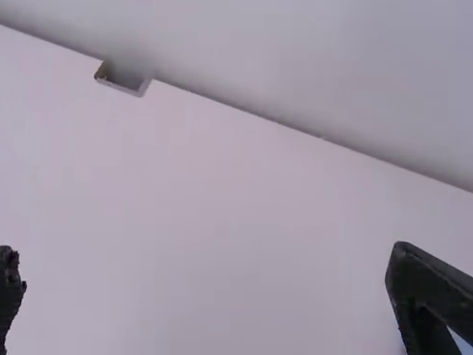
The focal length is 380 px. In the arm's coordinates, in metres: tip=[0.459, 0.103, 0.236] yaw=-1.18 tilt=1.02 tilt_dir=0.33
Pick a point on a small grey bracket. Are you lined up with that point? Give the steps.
Small grey bracket: pixel (134, 83)
Going straight down, the gripper lands at: (173, 335)
Error right in the image ≈ -0.059 m
Error up in the image ≈ 0.283 m
Image right, in the arm's axes = (cos(yaw), sin(yaw)) = (cos(-1.18), sin(-1.18)) = (0.381, -0.925)
Image up, in the arm's axes = (-sin(yaw), cos(yaw)) = (0.925, 0.381)
Move = error right × image right + error up × image up = -0.059 × (0.381, -0.925) + 0.283 × (0.925, 0.381) = (0.239, 0.162) m
Goal = tip + move = (0.459, 0.103) + (0.239, 0.162) = (0.698, 0.265) m
Distance to move = √(0.239² + 0.162²) = 0.289 m
Lined up (within 0.02 m)? 0.289 ≥ 0.02, so no
